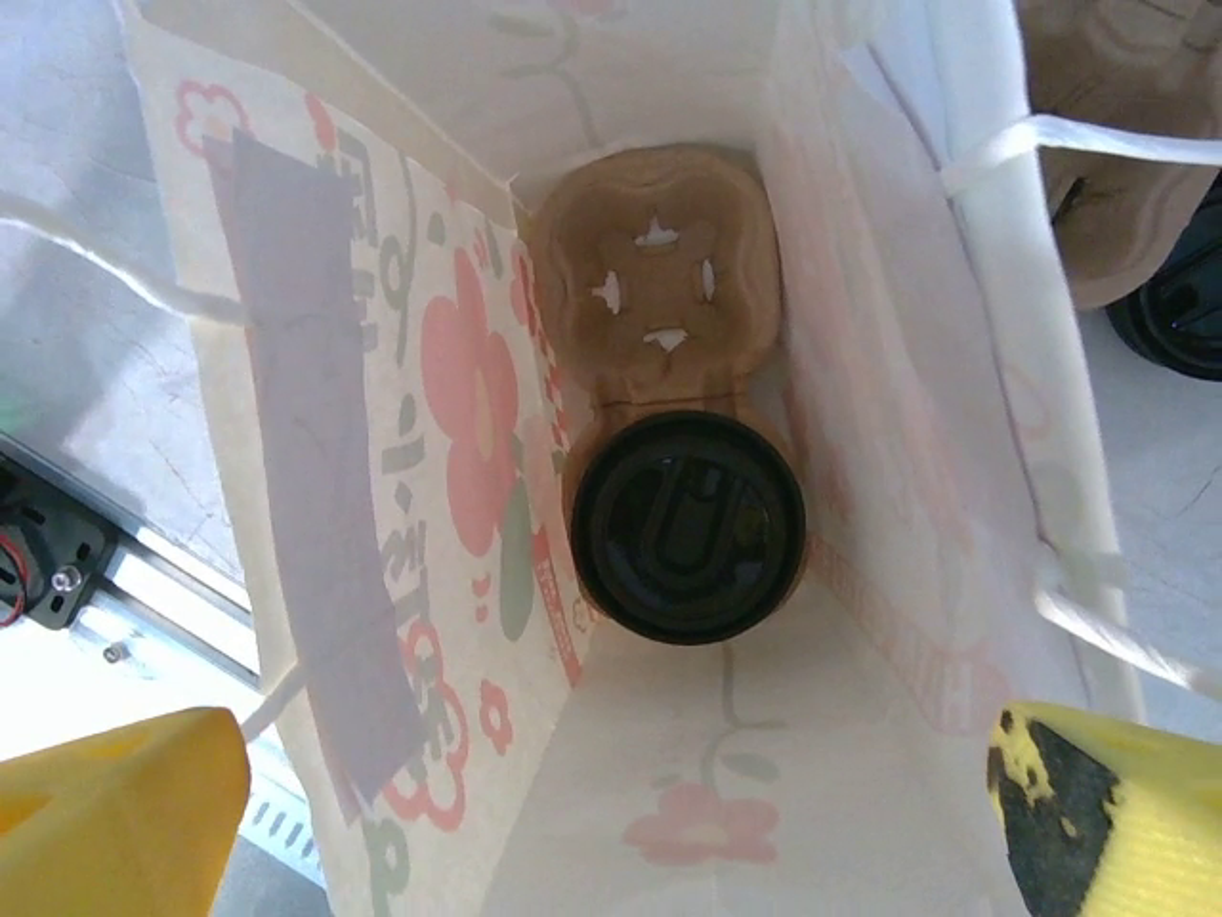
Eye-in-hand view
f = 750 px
Of the brown moulded-pulp two-cup carrier and the round black plastic lid, which has the smaller depth? round black plastic lid
How wide is the round black plastic lid, for grasping purposes, in mm? Roughly is fine. 87
